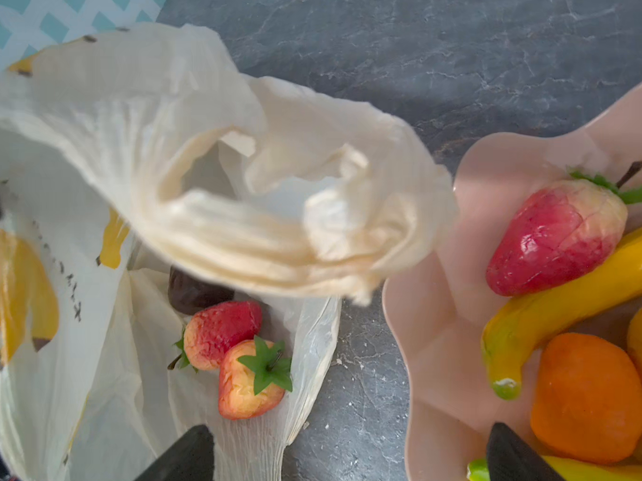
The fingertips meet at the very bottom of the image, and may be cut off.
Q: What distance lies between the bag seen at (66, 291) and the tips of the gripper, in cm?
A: 18.1
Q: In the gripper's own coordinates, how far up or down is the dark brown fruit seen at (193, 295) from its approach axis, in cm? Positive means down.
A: 5.9
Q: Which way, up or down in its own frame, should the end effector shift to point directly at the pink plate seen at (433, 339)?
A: down
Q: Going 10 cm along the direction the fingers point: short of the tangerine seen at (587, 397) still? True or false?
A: false
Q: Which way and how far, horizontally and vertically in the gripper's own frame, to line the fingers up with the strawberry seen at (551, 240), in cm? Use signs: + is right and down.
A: 10.5, -2.7
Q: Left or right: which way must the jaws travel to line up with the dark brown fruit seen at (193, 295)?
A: left
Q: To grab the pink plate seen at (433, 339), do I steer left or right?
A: right
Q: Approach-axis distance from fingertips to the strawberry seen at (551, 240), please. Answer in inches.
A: 3.7
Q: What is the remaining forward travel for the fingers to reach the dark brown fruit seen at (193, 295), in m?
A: 0.184
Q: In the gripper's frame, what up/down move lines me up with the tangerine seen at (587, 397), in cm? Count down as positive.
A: 3.1
